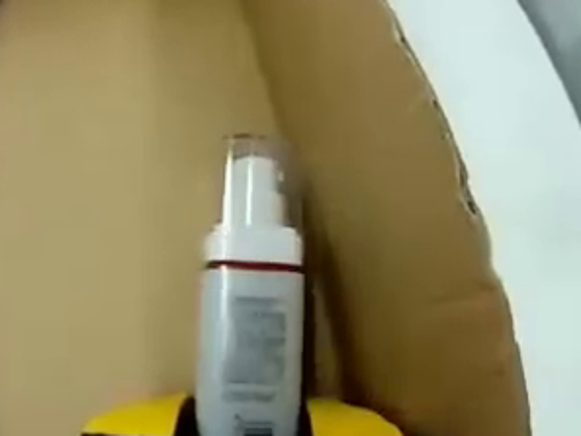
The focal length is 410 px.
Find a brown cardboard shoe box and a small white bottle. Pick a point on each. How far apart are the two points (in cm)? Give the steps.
Brown cardboard shoe box: pixel (36, 32), depth ≈ 16.7 cm
Small white bottle: pixel (253, 251), depth ≈ 10.7 cm
Offset across the image ≈ 13.8 cm
Depth offset = 16.7 − 10.7 = 6.0 cm
Distance = √(offset across the image² + depth offset²) = √(13.8² + 6.0²) = 15.0 cm
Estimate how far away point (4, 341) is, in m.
0.12
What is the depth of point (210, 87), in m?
0.16
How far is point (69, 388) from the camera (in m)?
0.12
